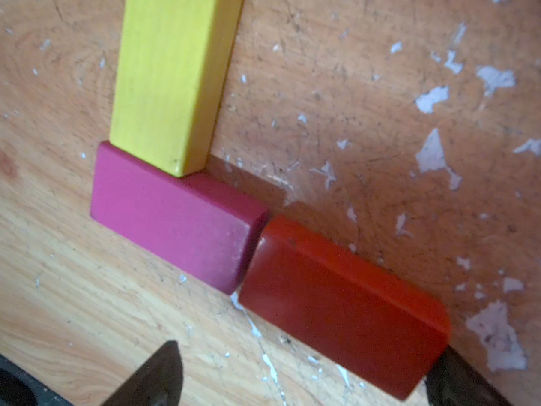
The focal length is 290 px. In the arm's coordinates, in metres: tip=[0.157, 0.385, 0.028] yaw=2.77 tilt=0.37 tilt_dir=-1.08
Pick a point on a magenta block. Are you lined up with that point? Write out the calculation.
Magenta block: pixel (171, 225)
Where the gripper would land: (315, 327)
Gap right in the picture ≈ -0.045 m
Gap up in the picture ≈ 0.038 m
Picture right, in the arm's axes = (cos(yaw), sin(yaw)) = (cos(2.77), sin(2.77)) = (-0.932, 0.363)
Picture up, in the arm's axes = (-sin(yaw), cos(yaw)) = (-0.363, -0.932)
Move = gap right * picture right + gap up * picture up = -0.045 * (-0.932, 0.363) + 0.038 * (-0.363, -0.932) = (0.028, -0.052) m
Target = tip + move = (0.157, 0.385) + (0.028, -0.052) = (0.185, 0.333) m
Length of the move = sqrt(0.028^2 + (-0.052)^2) = 0.059 m
Lined up (within 0.02 m)? 0.059 >= 0.02, so no
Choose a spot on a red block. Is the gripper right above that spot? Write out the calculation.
Red block: pixel (341, 310)
Where the gripper would land: (315, 327)
Gap right in the picture ≈ 0.012 m
Gap up in the picture ≈ 0.020 m
Picture right, in the arm's axes = (cos(yaw), sin(yaw)) = (cos(2.77), sin(2.77)) = (-0.932, 0.363)
Picture up, in the arm's axes = (-sin(yaw), cos(yaw)) = (-0.363, -0.932)
Move = gap right * picture right + gap up * picture up = 0.012 * (-0.932, 0.363) + 0.020 * (-0.363, -0.932) = (-0.018, -0.014) m
Target = tip + move = (0.157, 0.385) + (-0.018, -0.014) = (0.139, 0.371) m
Length of the move = sqrt((-0.018)^2 + (-0.014)^2) = 0.023 m
Lined up (within 0.02 m)? 0.023 >= 0.02, so no
